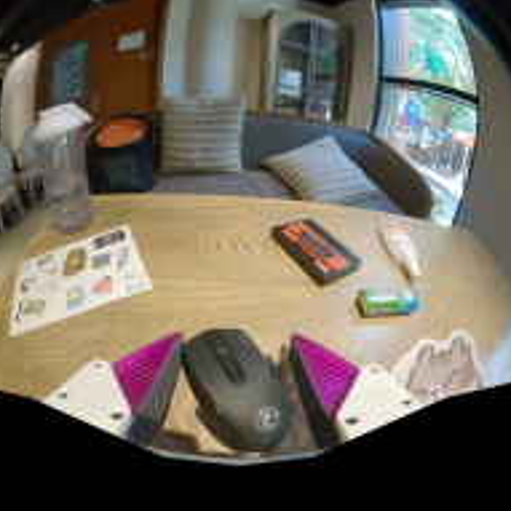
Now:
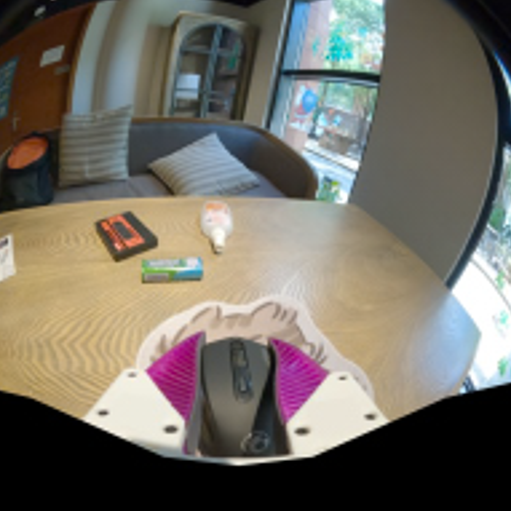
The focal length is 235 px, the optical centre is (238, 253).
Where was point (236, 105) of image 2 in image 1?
[338, 107]
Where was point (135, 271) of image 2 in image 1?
[349, 302]
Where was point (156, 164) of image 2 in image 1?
[274, 161]
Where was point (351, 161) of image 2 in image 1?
[452, 181]
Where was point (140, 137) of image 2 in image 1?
[255, 130]
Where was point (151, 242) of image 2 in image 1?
[355, 264]
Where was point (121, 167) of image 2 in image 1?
[236, 159]
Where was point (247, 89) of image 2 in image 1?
[348, 91]
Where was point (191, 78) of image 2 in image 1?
[292, 75]
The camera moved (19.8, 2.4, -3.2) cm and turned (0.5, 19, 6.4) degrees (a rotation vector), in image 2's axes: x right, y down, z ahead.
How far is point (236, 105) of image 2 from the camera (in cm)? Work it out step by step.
Same point in image 1: (338, 107)
Lens distortion: too large to triangulate
Estimated depth ≈ 206.3 cm
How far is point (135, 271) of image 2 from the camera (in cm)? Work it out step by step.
Same point in image 1: (349, 302)
Lens distortion: too large to triangulate
Estimated depth ≈ 32.0 cm
